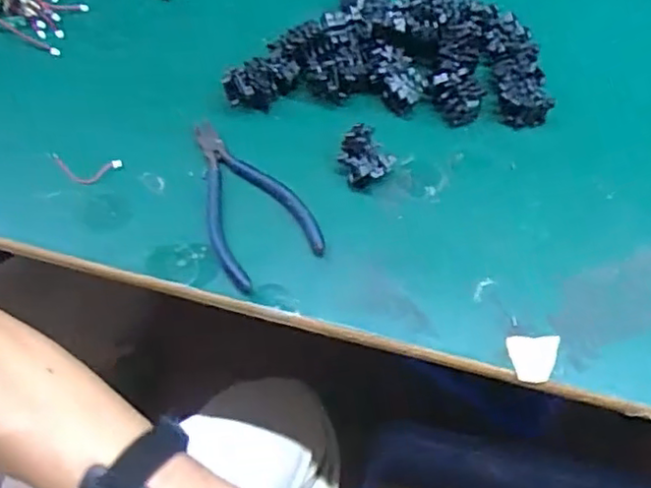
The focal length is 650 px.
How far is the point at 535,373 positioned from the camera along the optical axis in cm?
36.5

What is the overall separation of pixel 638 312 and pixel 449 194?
131 mm

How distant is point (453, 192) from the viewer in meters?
0.42

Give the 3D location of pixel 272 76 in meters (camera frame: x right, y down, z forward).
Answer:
(-0.035, -0.113, 0.439)

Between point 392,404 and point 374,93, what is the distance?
43.6 centimetres

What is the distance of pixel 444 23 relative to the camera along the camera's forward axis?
44.1cm

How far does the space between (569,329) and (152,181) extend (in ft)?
0.89

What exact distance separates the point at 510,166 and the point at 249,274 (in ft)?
0.61

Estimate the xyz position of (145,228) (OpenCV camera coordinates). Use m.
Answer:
(-0.112, -0.009, 0.407)

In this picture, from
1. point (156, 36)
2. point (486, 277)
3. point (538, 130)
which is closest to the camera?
point (486, 277)

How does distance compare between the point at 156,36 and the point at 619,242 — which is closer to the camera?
the point at 619,242

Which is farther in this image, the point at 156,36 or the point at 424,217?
the point at 156,36

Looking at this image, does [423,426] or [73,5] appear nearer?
[73,5]

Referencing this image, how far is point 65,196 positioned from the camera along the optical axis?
0.42m

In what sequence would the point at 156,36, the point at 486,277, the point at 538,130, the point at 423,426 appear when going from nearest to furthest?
the point at 486,277 → the point at 538,130 → the point at 156,36 → the point at 423,426

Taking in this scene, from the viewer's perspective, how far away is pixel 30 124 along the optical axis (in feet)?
1.48

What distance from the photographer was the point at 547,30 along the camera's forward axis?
1.577ft

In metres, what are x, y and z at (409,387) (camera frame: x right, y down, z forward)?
(0.098, 0.167, 0.761)

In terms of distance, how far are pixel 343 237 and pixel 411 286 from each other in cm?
5.3

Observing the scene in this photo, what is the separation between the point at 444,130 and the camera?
43.5 centimetres

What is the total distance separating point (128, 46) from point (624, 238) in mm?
371

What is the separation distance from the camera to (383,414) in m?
0.77

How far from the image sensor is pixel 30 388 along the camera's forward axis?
343mm
